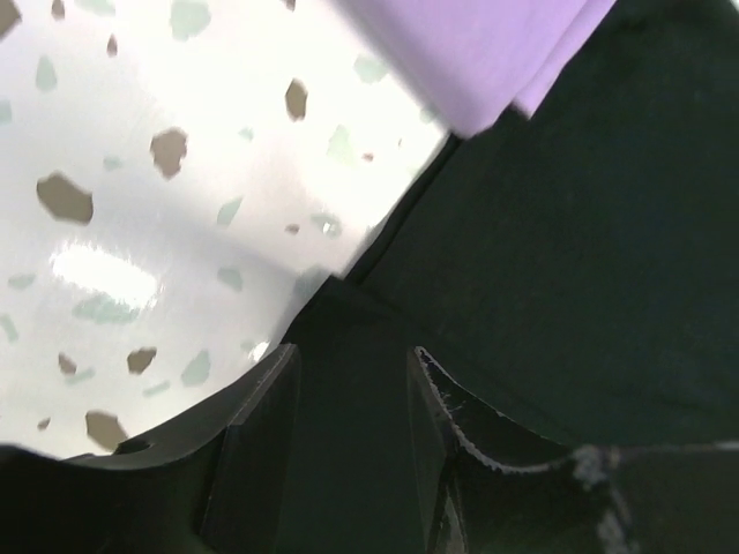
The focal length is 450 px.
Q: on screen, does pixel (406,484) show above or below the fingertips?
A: below
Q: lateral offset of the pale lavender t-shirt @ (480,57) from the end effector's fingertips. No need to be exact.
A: right: 5 cm
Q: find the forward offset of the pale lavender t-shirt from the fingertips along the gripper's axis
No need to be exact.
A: 8 cm
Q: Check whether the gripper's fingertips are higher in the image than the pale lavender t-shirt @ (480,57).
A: no
